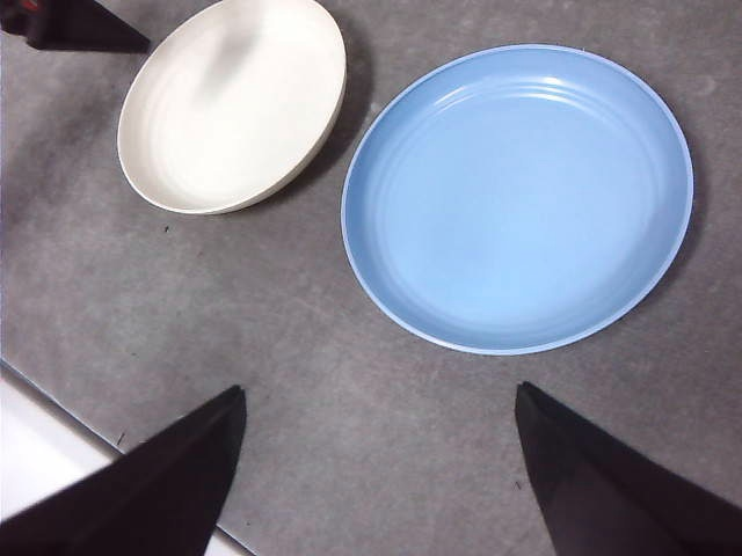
Describe the move, relative to the hand, that would put the fingertips at the pale strip at (x=35, y=452).
The move is 9.8 inches to the left, 7.2 inches down and 8.0 inches forward.
aligned with the blue plate at (x=516, y=197) within 1.8 inches? Reply YES or NO.
NO
Break down the path from the hand to the white plate at (x=232, y=104) into its three gripper-frame parts.
I'd say 4.8 inches to the left, 1.9 inches up and 13.7 inches forward.
Tell me whether the jaws would still fall short of the blue plate at (x=516, y=197) once pushed 17 inches along their axis. Reply YES or NO.
NO
